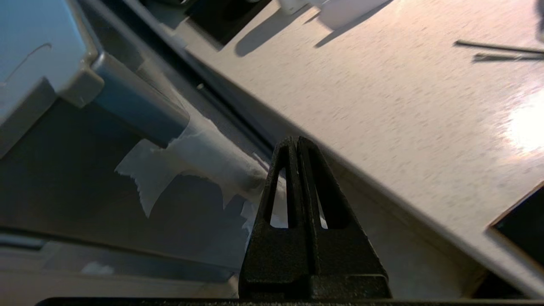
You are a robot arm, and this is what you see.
How far is the point at (408, 241) from me, looking through this camera?
[a] 50.1 centimetres
[b] 104.7 centimetres
Answer: [b]
Can you tell how far the point at (440, 277) is from the camera?
[a] 96.0 centimetres
[b] 57.2 centimetres
Answer: [a]
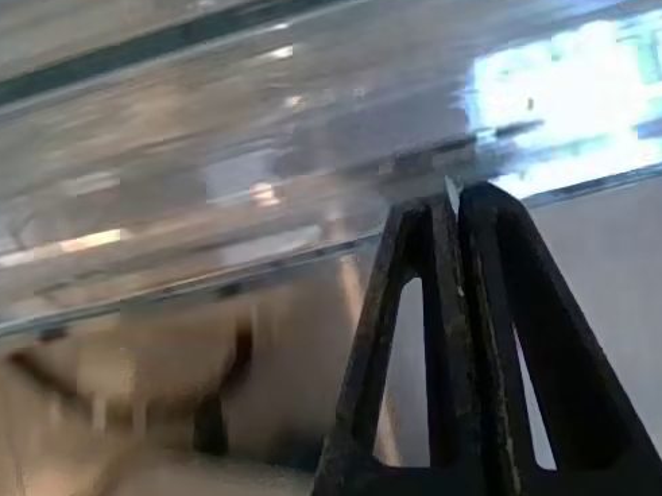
How far is the point at (273, 341) from me, looking through this camera?
[a] 112.3 centimetres
[b] 52.9 centimetres
Answer: [a]
Can you tell how far the point at (53, 382) is from the camera?
[a] 62.0 centimetres
[b] 120.3 centimetres
Answer: [b]
